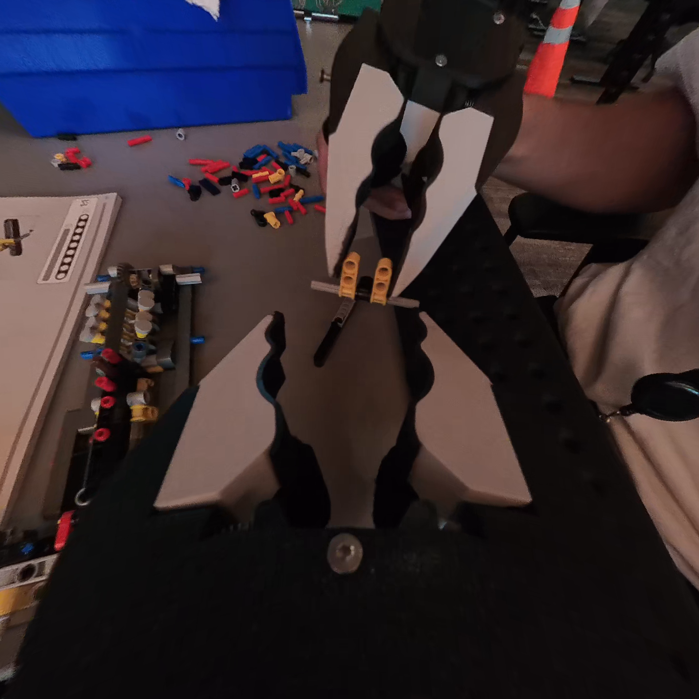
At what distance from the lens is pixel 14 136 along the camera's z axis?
294mm

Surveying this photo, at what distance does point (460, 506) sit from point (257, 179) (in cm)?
32.2

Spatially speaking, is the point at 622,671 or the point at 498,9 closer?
the point at 622,671

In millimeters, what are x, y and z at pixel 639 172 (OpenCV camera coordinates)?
(280, -171, 284)

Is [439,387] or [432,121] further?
[432,121]

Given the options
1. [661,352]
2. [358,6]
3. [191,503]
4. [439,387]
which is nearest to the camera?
[191,503]

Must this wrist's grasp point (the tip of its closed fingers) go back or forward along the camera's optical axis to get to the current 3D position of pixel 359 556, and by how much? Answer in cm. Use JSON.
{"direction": "back", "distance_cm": 10.2}

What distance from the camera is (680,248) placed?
0.221 metres

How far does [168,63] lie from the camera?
0.906 feet

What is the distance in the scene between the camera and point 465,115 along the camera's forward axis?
0.142 meters

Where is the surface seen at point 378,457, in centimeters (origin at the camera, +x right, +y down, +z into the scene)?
(1.7, 6.4, 17.5)

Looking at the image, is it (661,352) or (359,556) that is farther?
(661,352)

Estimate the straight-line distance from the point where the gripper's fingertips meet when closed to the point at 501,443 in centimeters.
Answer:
9.5

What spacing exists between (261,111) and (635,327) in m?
0.426

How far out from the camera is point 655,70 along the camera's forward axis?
11.06 inches

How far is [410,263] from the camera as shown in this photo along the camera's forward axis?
133mm

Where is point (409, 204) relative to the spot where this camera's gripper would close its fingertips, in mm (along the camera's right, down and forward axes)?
(37, -76, 30)

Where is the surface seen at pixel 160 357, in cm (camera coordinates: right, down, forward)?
(-11.4, 0.5, 17.6)

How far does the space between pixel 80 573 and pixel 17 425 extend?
7.04 inches

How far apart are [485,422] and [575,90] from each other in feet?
11.571

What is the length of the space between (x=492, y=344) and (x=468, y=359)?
0.099 m

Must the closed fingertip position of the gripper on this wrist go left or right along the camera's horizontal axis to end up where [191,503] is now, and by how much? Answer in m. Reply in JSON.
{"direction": "left", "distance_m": 0.033}

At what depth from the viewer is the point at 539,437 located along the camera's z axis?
75mm

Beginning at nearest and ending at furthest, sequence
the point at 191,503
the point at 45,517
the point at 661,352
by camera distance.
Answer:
the point at 191,503
the point at 45,517
the point at 661,352

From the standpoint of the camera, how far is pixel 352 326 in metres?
0.219

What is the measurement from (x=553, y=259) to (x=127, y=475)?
162.0 cm

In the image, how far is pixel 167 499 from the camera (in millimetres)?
61
